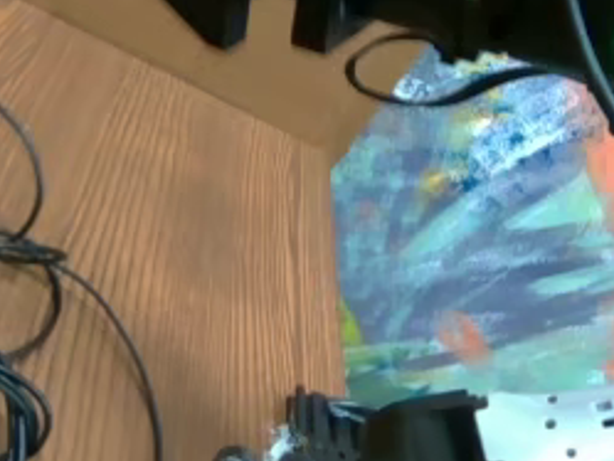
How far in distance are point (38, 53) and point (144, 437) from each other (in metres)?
0.434

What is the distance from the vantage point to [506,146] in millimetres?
984

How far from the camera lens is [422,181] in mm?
1016

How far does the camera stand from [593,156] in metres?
0.989

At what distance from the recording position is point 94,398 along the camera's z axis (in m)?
0.536

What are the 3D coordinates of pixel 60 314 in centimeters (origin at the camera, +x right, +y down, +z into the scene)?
(-17.7, 6.0, 57.1)

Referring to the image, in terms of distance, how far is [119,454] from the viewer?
51.7 centimetres

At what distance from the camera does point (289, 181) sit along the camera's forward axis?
2.869 feet

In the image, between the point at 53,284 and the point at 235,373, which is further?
the point at 235,373

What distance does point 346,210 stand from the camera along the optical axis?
1.043 m

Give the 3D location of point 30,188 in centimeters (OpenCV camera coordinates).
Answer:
(-22.6, -3.5, 64.6)

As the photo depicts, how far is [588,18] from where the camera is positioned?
26.0cm

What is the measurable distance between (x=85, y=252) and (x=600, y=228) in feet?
2.298

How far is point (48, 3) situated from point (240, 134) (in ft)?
0.820

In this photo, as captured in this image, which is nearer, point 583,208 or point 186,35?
point 186,35

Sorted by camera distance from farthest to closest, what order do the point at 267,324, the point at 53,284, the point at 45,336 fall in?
the point at 267,324
the point at 53,284
the point at 45,336

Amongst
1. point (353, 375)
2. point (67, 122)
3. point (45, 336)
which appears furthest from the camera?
point (353, 375)

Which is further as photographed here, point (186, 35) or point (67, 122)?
point (186, 35)

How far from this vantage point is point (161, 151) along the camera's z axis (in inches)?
30.85

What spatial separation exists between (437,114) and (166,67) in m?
0.323

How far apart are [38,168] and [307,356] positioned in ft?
0.909

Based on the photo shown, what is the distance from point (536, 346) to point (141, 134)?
0.695 m

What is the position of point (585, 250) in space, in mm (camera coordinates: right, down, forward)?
(368, 25, 1078)
